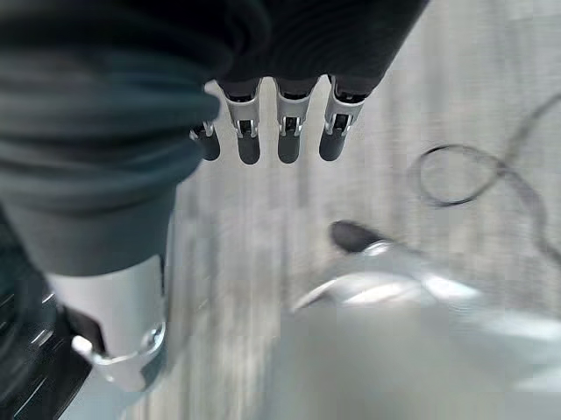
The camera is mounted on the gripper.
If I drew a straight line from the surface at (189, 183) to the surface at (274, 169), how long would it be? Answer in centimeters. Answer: 20.5 cm
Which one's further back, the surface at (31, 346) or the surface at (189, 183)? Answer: The surface at (189, 183)
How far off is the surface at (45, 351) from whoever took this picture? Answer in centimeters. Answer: 42.6 cm
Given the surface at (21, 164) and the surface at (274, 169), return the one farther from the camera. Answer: The surface at (274, 169)
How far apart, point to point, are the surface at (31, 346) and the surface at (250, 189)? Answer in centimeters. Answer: 45.4 cm
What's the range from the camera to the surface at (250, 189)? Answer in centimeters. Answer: 61.2 cm
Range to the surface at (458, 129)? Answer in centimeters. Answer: 52.5 cm
